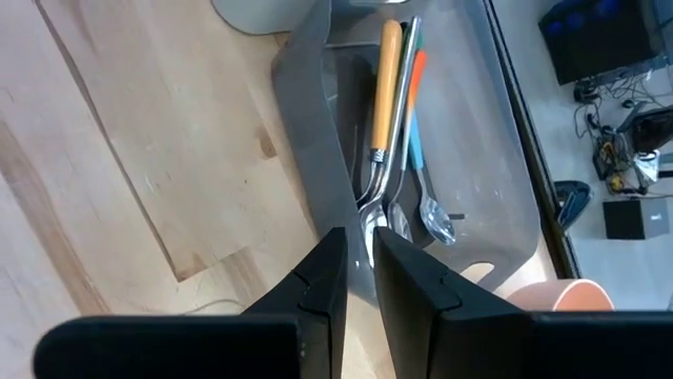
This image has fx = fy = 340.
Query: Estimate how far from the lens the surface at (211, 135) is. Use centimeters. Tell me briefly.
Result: The range from the camera to the surface at (211, 135) is 20.8 cm.
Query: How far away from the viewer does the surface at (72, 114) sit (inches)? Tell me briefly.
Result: From the lens, the surface at (72, 114) is about 6.8 in away.
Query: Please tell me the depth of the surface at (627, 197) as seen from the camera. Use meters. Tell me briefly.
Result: The distance from the camera to the surface at (627, 197) is 2.576 m.
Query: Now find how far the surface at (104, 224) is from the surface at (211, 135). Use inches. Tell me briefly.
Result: Going straight from the surface at (211, 135) to the surface at (104, 224) covers 2.9 in.
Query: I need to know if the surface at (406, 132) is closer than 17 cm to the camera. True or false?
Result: false
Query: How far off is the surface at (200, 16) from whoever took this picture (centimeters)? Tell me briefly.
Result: The estimated depth of the surface at (200, 16) from the camera is 21.1 cm.
